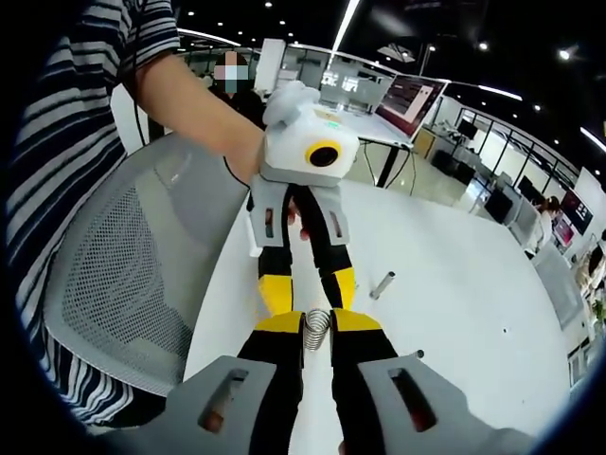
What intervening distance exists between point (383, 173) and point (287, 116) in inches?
30.15

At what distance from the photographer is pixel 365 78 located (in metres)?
3.926

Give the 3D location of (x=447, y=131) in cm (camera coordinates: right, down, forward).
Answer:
(347.3, -236.3, 379.0)

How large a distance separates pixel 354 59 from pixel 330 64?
2.054 ft

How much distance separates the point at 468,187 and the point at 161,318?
18.199 ft

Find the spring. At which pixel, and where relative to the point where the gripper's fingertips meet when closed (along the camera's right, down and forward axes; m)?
[318,333], offset (0.001, 0.007, -0.012)

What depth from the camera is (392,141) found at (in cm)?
50.5

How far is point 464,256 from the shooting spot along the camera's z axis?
16.29 inches

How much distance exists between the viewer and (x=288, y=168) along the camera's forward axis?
152mm

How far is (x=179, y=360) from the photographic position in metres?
0.161

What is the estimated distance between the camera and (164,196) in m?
0.225

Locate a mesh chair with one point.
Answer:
(123, 275)

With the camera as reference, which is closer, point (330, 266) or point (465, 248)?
point (330, 266)

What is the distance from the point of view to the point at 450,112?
375.7 cm

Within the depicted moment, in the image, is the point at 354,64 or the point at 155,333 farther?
the point at 354,64

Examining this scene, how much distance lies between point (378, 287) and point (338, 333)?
0.210 metres

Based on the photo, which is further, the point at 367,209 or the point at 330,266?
the point at 367,209

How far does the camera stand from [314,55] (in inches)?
144.89

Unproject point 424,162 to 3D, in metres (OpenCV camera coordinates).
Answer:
(2.710, -1.471, 4.031)
